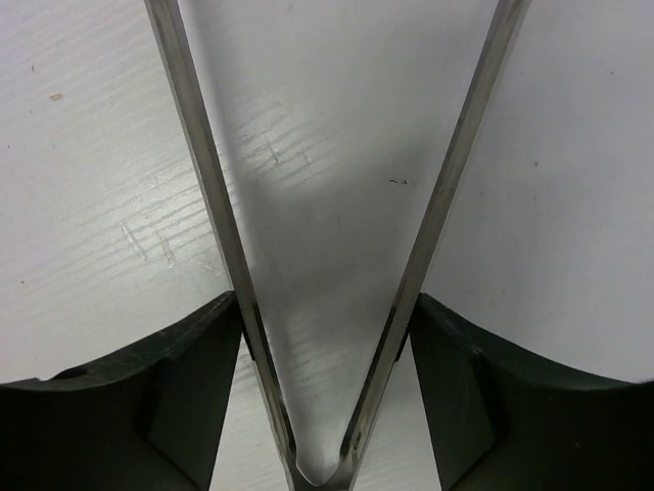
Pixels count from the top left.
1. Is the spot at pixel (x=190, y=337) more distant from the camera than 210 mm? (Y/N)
N
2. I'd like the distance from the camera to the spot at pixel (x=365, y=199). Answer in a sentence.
Measured from the camera, the spot at pixel (x=365, y=199) is 140 mm away.
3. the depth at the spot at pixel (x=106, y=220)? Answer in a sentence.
From the lens, the spot at pixel (x=106, y=220) is about 144 mm away.
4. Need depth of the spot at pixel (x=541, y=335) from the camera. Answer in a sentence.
The z-distance from the camera to the spot at pixel (x=541, y=335) is 151 mm.
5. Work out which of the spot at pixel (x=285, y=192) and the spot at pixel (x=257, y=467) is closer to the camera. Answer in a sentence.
Comparing the spot at pixel (x=285, y=192) with the spot at pixel (x=257, y=467), the nearer to the camera is the spot at pixel (x=285, y=192).
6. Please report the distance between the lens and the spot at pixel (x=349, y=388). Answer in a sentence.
The distance between the lens and the spot at pixel (x=349, y=388) is 159 mm.
